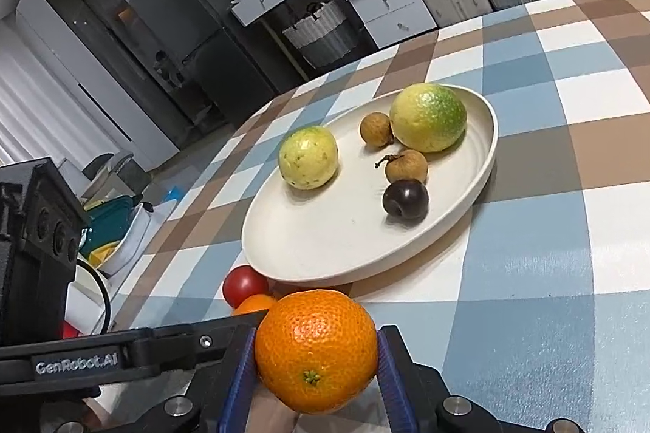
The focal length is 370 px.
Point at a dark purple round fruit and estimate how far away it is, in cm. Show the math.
Position in the image: (404, 198)
Opposite edges: (382, 199), (428, 199)
Span in pixels = 428 − 382 = 46 px
True span ≈ 2.7 cm
Distance from the camera = focal length × true span / span in pixels = 370 × 2.7 / 46 = 21.7 cm
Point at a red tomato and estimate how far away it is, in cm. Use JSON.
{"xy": [242, 283], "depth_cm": 23.7}
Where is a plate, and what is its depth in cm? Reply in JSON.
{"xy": [333, 234], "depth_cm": 25.5}
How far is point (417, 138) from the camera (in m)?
0.228
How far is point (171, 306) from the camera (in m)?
0.330
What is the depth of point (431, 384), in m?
0.086
